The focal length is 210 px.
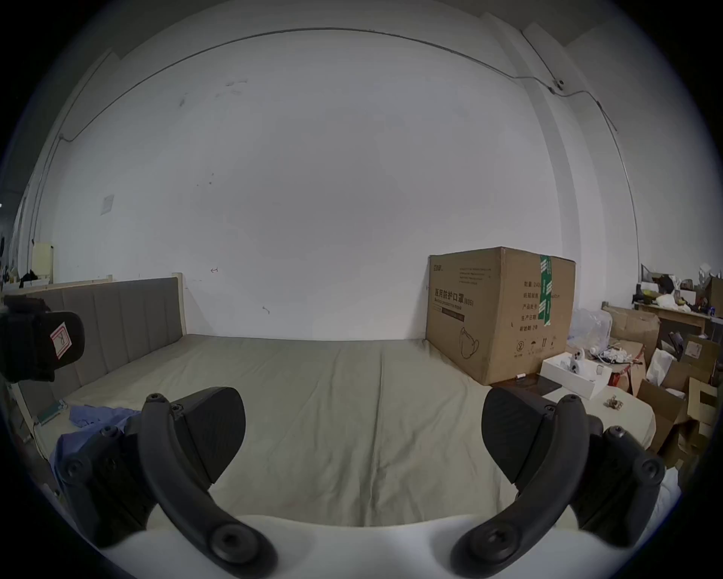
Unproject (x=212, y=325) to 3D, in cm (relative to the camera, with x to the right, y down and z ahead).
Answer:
(-89.6, 21.6, 107.3)

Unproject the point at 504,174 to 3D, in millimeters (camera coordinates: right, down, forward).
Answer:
(1062, -852, 1200)

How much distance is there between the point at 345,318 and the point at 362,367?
15.59 inches

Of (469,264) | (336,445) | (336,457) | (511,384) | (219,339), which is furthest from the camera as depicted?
(219,339)

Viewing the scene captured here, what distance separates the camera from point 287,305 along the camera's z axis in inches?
44.28

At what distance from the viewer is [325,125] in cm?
104.5

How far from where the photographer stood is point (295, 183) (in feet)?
3.502

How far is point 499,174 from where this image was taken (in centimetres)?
119.5

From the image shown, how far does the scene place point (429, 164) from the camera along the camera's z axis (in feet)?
3.743

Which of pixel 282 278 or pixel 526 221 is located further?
pixel 526 221

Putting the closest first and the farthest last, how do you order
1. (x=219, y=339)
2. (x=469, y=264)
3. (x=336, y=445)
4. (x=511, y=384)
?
1. (x=336, y=445)
2. (x=511, y=384)
3. (x=469, y=264)
4. (x=219, y=339)

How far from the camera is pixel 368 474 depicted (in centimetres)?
31.5

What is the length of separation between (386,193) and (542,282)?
0.912 m

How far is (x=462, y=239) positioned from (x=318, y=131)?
1110mm

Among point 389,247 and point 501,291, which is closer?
point 501,291

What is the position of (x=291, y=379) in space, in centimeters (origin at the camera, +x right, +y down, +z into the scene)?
(-24.7, 31.6, 68.6)

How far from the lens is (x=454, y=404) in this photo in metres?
0.548

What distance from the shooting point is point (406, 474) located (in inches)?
12.13

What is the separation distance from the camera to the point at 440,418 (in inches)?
19.18

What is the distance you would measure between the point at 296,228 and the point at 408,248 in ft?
2.074

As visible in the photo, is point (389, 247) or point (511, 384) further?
point (389, 247)

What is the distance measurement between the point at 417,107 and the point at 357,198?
84.5 cm

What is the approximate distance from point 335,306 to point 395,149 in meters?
1.006
